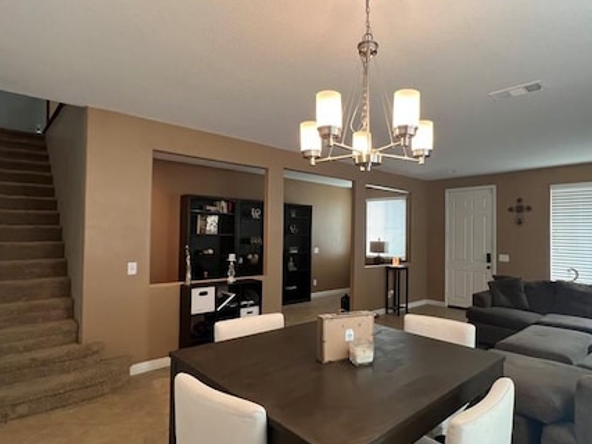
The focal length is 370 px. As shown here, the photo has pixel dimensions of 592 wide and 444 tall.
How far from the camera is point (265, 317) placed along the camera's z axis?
242cm

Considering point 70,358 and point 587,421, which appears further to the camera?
point 70,358

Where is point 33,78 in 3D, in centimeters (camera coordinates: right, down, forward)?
(-191, -106, 306)

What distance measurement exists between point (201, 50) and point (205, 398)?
2.04 meters

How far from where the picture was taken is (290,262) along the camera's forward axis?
7.77m

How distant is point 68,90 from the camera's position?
3284mm

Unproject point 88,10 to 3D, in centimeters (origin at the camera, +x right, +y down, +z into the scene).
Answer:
(-104, -108, 208)

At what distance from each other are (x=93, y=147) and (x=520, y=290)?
5.11 m

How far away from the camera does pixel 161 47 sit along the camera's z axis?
7.99 feet

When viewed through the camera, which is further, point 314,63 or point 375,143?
point 375,143

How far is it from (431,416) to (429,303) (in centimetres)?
630

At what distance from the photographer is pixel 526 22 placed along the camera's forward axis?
1.84 metres

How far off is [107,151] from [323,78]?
2260mm

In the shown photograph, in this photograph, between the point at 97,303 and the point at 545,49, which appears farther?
the point at 97,303

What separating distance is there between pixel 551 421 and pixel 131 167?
4.00m

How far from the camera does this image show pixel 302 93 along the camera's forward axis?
3019 millimetres

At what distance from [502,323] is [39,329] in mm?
4773

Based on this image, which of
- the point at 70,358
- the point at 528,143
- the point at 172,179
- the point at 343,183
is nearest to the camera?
the point at 70,358

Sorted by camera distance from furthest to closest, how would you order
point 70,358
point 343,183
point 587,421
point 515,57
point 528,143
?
point 343,183
point 528,143
point 70,358
point 515,57
point 587,421

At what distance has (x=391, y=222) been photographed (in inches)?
315

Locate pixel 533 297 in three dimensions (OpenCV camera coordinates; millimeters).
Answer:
(3070, 976, 4448)

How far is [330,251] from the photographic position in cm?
843

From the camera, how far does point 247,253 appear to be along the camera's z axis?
651 centimetres
